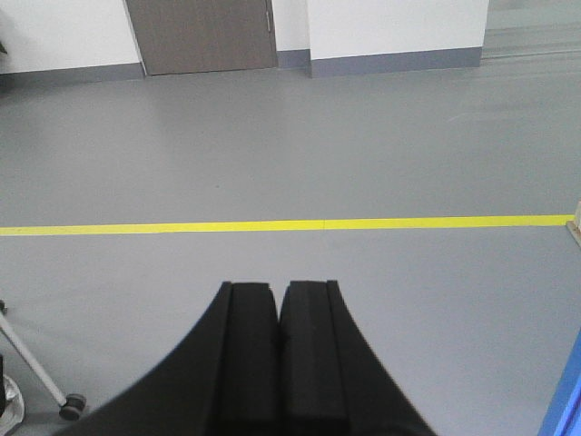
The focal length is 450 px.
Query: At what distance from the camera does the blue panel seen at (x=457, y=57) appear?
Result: 253.4 cm
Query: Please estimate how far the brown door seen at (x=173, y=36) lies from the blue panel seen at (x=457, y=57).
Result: 174.5 cm
